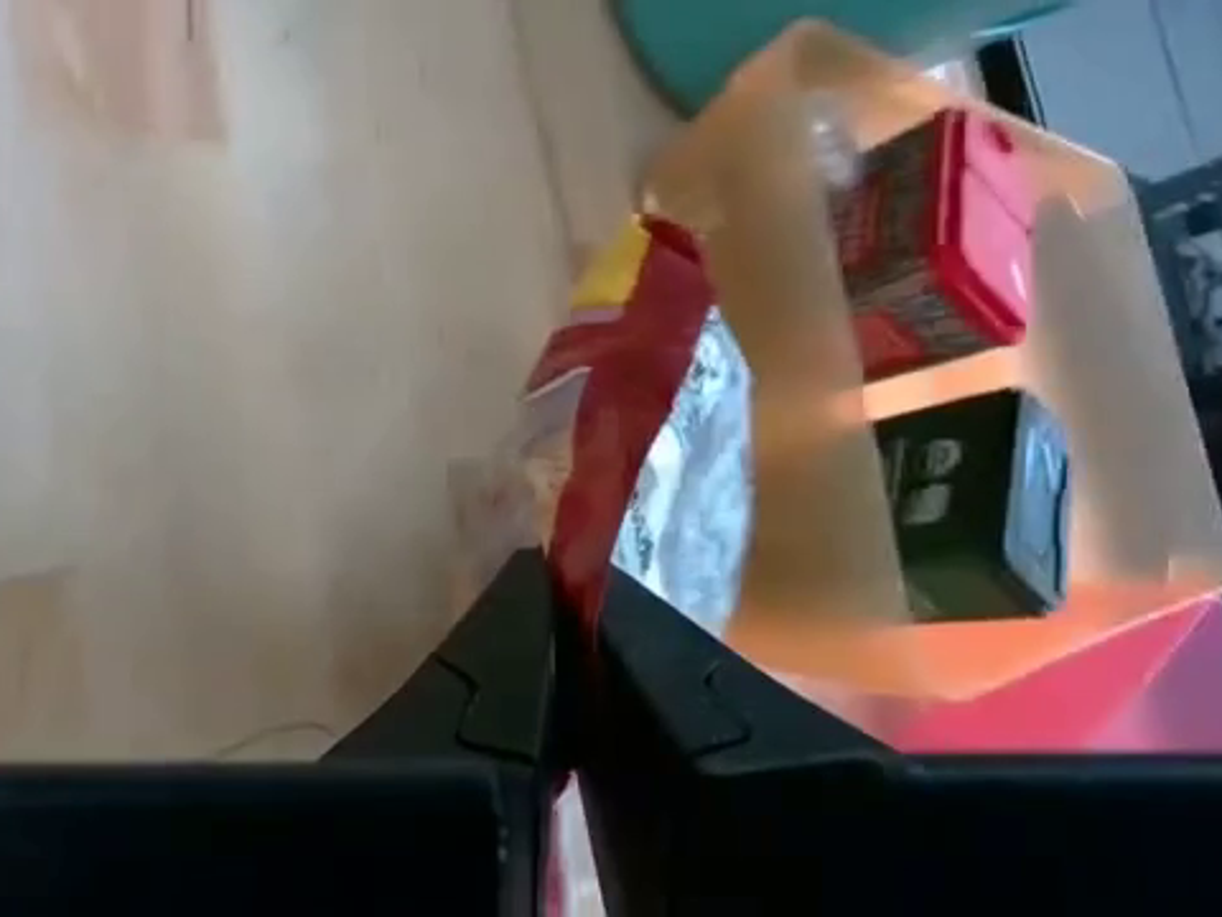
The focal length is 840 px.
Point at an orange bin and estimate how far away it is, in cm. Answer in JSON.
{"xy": [821, 625], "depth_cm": 22.0}
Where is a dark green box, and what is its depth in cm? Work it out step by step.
Location: (973, 454)
Endpoints: (964, 401), (1005, 618)
Span in pixels = √((1005 - 964)² + (618 - 401)²) = 221 px
True span ≈ 6.0 cm
Distance from the camera = focal length · true span / span in pixels = 840 · 6.0 / 221 = 22.8 cm
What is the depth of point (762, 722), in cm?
6.3
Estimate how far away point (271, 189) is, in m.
0.199
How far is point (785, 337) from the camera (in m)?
0.226
